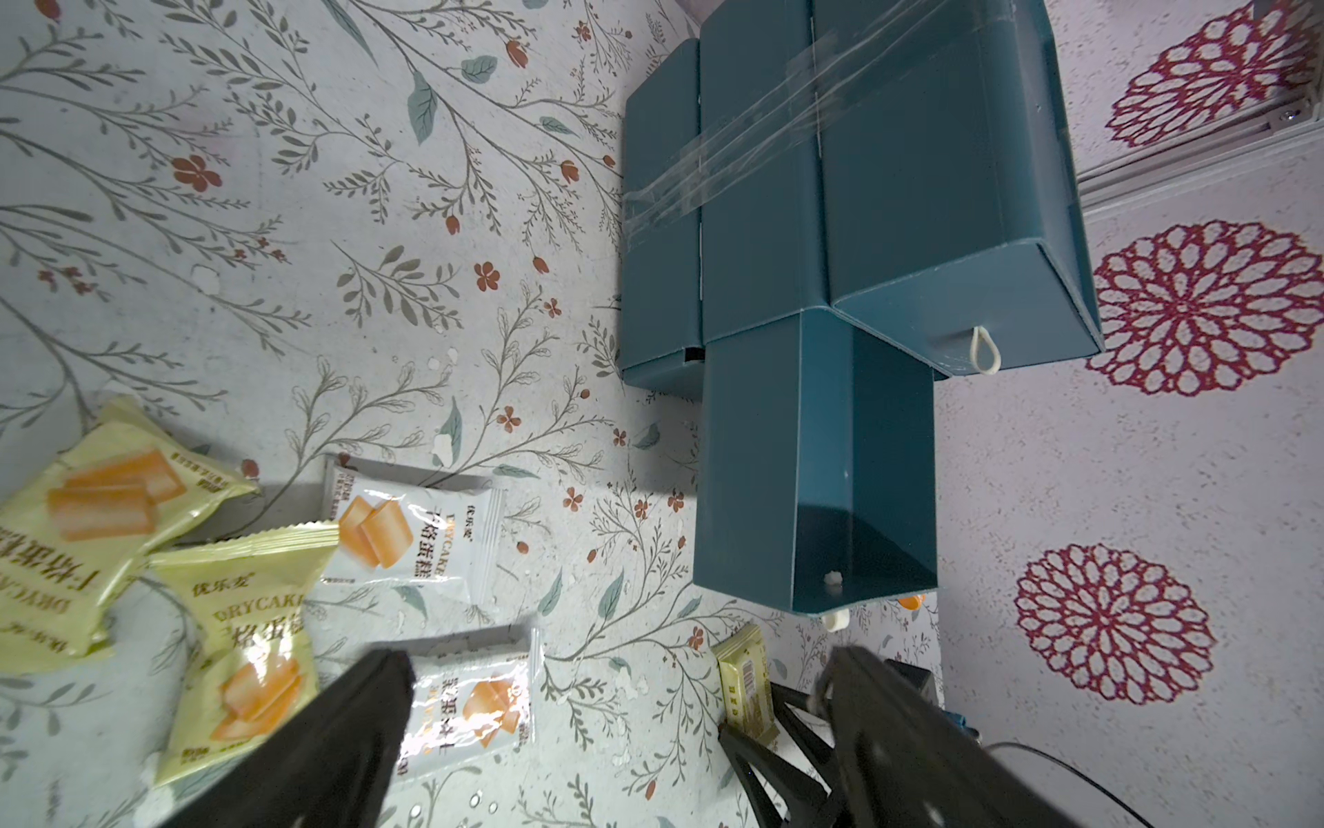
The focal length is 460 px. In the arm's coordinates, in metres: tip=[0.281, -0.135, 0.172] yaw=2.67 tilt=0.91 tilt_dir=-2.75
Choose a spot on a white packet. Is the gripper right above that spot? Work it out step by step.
White packet: pixel (420, 536)
Where the gripper would land: (414, 579)
Error right in the picture ≈ 0.002 m
Error up in the picture ≈ 0.018 m
Picture right, in the arm's axes = (cos(yaw), sin(yaw)) = (cos(2.67), sin(2.67)) = (-0.891, 0.454)
Picture up, in the arm's axes = (-sin(yaw), cos(yaw)) = (-0.454, -0.891)
Move = error right · picture right + error up · picture up = 0.002 · (-0.891, 0.454) + 0.018 · (-0.454, -0.891) = (-0.010, -0.015) m
Target = tip + move = (0.281, -0.135) + (-0.010, -0.015) = (0.271, -0.150) m
Length of the move = √((-0.010)² + (-0.015)²) = 0.018 m
Lined up (within 0.02 m)? 0.018 < 0.02, so yes
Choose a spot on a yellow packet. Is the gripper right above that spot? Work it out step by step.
Yellow packet: pixel (126, 490)
Where the gripper would land: (414, 579)
Error right in the picture ≈ -0.094 m
Error up in the picture ≈ 0.036 m
Picture right, in the arm's axes = (cos(yaw), sin(yaw)) = (cos(2.67), sin(2.67)) = (-0.891, 0.454)
Picture up, in the arm's axes = (-sin(yaw), cos(yaw)) = (-0.454, -0.891)
Move = error right · picture right + error up · picture up = -0.094 · (-0.891, 0.454) + 0.036 · (-0.454, -0.891) = (0.067, -0.075) m
Target = tip + move = (0.281, -0.135) + (0.067, -0.075) = (0.348, -0.210) m
Length of the move = √(0.067² + (-0.075)²) = 0.101 m
Lined up (within 0.02 m)? 0.101 ≥ 0.02, so no
